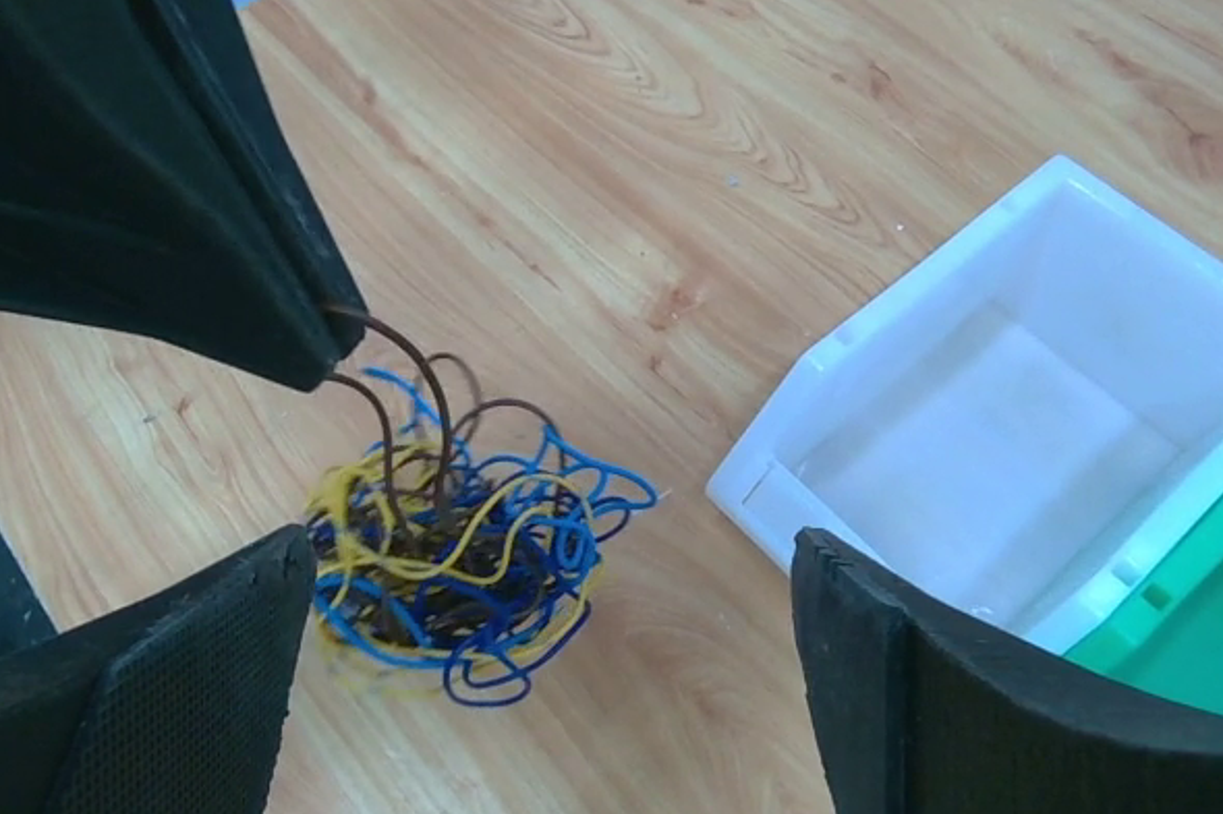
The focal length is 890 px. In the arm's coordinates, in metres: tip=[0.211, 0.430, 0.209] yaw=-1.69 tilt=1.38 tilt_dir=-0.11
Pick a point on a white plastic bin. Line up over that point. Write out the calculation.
White plastic bin: at (1027, 415)
Spot straight below the gripper: (588, 759)
Offset right in the picture ≈ 0.184 m
Offset up in the picture ≈ 0.136 m
Picture right, in the arm's axes = (cos(yaw), sin(yaw)) = (cos(-1.69), sin(-1.69)) = (-0.119, -0.993)
Picture up, in the arm's axes = (-sin(yaw), cos(yaw)) = (0.993, -0.119)
Move = offset right × picture right + offset up × picture up = 0.184 × (-0.119, -0.993) + 0.136 × (0.993, -0.119) = (0.113, -0.199) m
Target = tip + move = (0.211, 0.430) + (0.113, -0.199) = (0.324, 0.231) m
Distance to move = √(0.113² + (-0.199)²) = 0.229 m
Lined up to begin with (within 0.02 m)? 0.229 ≥ 0.02, so no
